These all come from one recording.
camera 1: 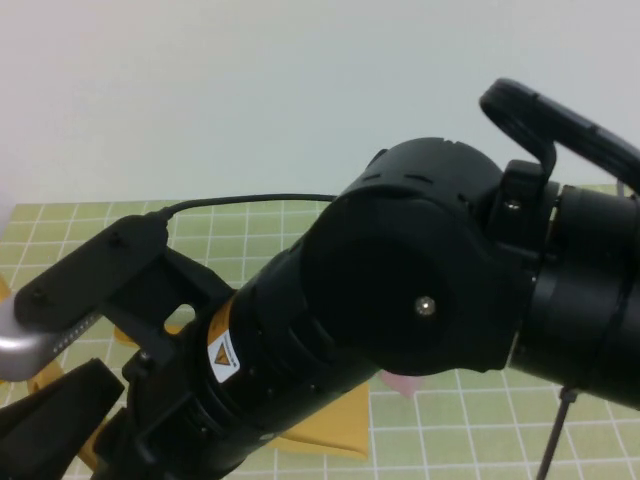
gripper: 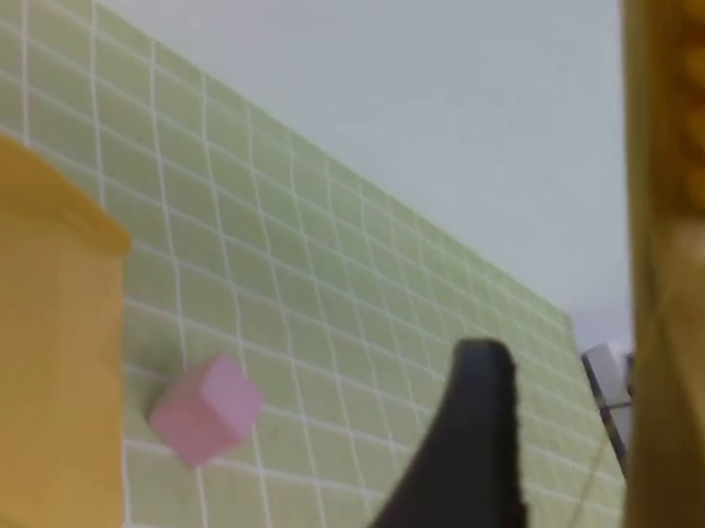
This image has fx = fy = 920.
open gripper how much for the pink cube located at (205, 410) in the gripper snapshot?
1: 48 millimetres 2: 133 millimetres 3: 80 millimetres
1
